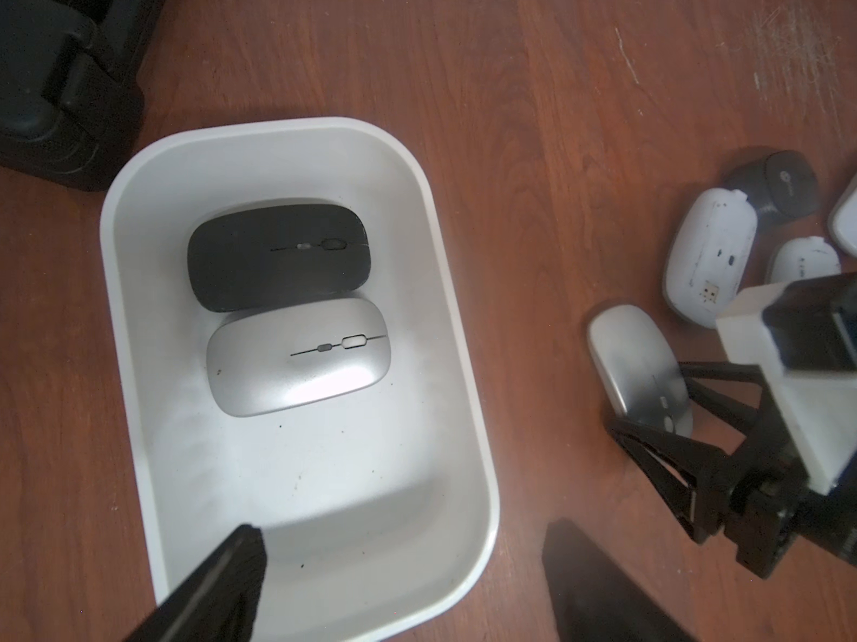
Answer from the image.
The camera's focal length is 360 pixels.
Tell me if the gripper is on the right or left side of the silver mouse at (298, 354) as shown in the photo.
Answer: right
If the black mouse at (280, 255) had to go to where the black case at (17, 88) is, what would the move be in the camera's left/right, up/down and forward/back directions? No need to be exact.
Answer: 11cm left, 6cm up, 5cm back
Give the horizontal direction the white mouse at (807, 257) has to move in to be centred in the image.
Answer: left
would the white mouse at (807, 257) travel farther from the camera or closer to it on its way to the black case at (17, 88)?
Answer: closer
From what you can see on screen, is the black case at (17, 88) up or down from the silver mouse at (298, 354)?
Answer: up
